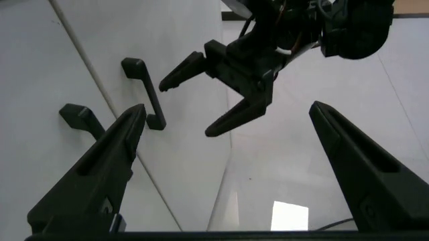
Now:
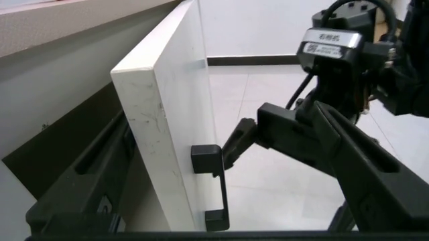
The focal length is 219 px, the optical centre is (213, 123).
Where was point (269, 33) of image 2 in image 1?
out of view
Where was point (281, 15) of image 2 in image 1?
out of view
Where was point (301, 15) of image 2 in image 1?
out of view
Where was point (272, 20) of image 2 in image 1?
out of view
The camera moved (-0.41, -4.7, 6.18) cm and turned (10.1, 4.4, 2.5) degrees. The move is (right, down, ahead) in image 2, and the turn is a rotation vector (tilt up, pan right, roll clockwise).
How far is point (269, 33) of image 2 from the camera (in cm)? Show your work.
Same point in image 1: out of view, so can't triangulate
Estimated depth ≈ 166.3 cm
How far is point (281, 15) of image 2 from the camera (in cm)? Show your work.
Same point in image 1: out of view, so can't triangulate
Estimated depth ≈ 157.9 cm
